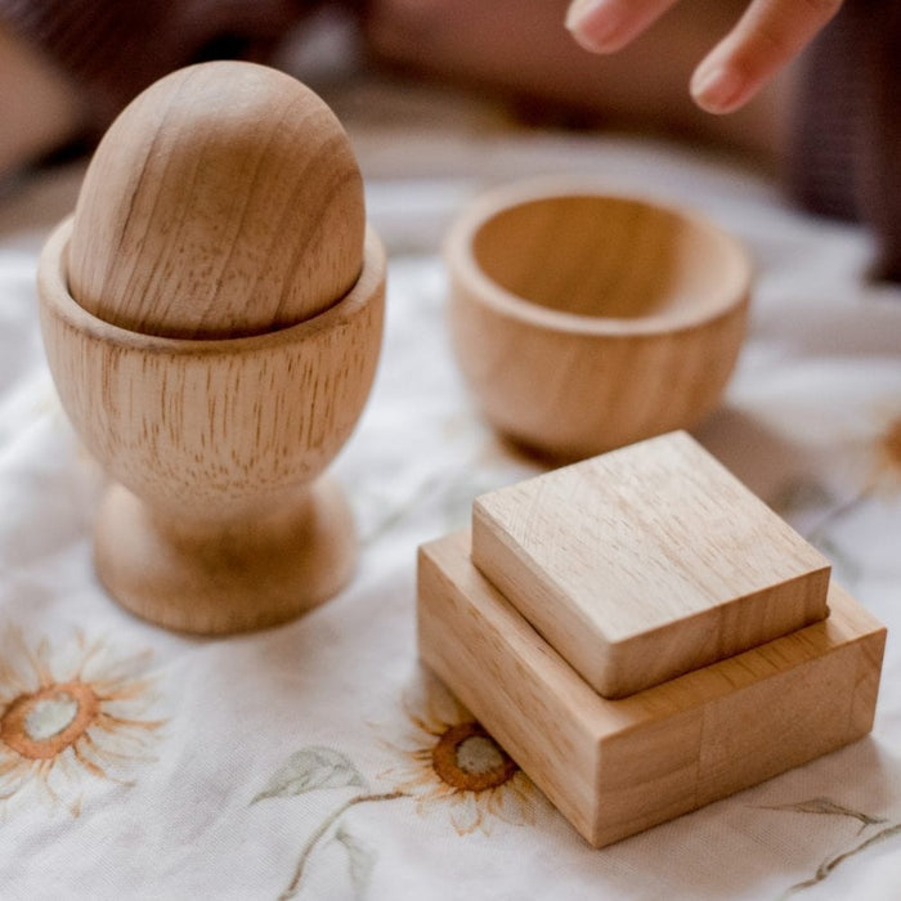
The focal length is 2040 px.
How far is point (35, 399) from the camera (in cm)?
38.8
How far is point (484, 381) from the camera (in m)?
0.377
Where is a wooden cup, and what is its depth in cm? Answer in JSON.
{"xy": [216, 452], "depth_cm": 31.7}
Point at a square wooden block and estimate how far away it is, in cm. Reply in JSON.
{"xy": [646, 725], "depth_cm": 29.9}
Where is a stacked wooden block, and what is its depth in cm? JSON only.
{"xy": [646, 637], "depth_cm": 29.8}
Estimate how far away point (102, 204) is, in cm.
30.8
